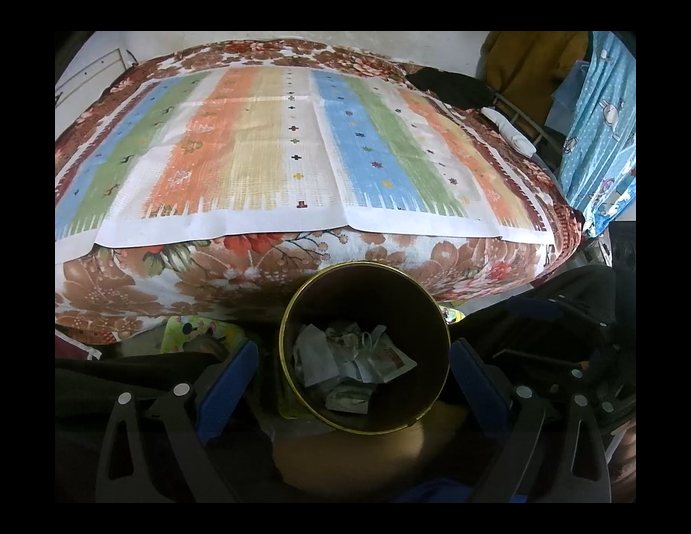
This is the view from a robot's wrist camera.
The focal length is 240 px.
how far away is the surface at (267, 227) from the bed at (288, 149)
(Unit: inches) Estimated: 6.9 inches.
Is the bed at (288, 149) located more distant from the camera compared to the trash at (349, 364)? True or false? false
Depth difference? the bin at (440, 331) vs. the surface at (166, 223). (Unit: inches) It's 4.0 inches deeper.
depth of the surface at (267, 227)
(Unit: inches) 10.8 inches from the camera.
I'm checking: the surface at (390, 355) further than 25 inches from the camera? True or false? false
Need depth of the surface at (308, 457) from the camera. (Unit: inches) Approximately 8.9 inches.
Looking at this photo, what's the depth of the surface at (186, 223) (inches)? That's 9.7 inches.
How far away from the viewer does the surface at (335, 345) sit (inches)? The depth is 16.5 inches.
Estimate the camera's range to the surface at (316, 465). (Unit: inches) About 8.5 inches from the camera.
